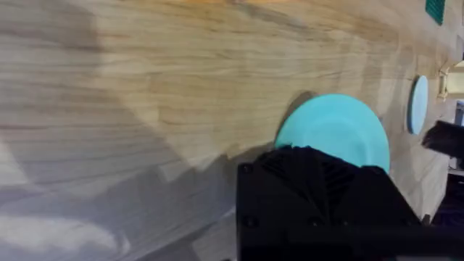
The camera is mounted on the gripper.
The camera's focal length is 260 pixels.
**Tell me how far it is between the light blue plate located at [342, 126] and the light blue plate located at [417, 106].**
42.7 centimetres

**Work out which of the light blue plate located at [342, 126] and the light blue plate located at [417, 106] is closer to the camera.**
the light blue plate located at [342, 126]

